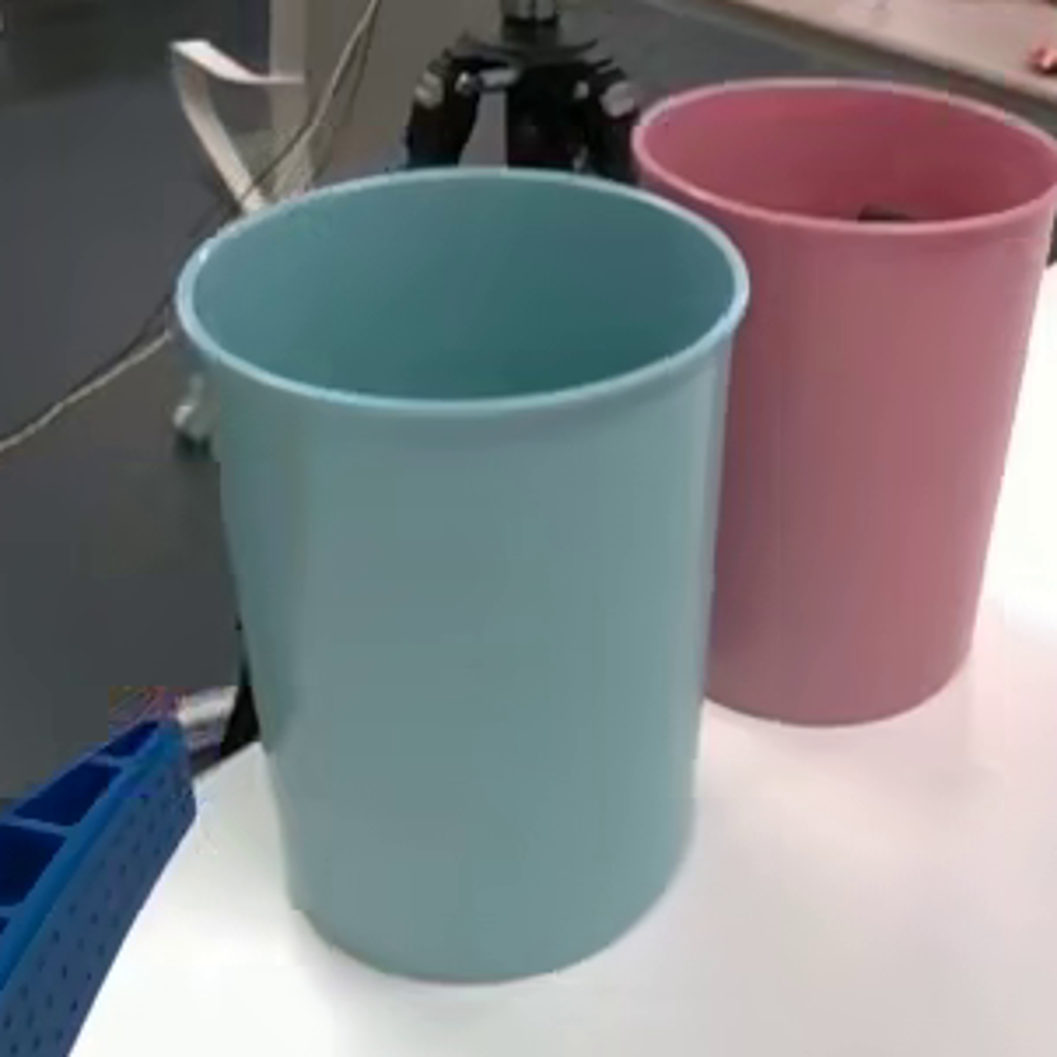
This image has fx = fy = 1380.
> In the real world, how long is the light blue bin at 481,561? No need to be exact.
27 cm
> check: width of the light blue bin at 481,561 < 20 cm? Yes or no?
yes
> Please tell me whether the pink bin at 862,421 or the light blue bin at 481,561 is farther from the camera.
the pink bin
